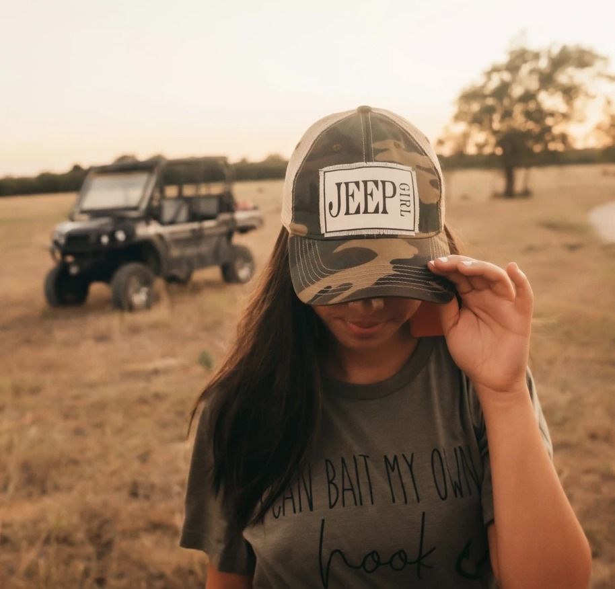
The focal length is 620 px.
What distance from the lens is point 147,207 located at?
7441 mm

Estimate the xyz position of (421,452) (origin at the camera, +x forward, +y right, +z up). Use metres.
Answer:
(1.17, 0.21, -0.30)

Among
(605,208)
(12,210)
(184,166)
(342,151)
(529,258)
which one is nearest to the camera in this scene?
(342,151)

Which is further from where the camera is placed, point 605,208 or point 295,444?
point 605,208

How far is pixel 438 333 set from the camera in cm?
124

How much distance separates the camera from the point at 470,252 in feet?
5.78

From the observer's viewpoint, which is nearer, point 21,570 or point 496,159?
point 21,570

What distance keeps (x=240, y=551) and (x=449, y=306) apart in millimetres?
657

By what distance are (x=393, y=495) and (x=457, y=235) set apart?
24.2 inches

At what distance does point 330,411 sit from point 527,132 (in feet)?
92.2

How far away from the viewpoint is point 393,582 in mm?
1167

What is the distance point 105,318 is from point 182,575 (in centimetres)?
462

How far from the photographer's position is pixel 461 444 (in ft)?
3.87

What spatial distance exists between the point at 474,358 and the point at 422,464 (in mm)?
227

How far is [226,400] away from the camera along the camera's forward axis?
1274 millimetres

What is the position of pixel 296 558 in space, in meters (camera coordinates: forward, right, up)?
(1.16, -0.02, -0.49)

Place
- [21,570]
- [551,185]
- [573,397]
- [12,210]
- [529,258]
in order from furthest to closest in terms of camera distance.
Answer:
[551,185], [12,210], [529,258], [573,397], [21,570]

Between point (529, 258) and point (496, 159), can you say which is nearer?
point (529, 258)

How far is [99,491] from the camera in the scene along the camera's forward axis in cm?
299

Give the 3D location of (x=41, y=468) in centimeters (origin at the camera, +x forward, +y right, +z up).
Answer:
(321, -137, -90)

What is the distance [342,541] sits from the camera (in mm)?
1146

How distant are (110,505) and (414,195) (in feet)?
7.66

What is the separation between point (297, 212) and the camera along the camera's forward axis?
1.20 metres
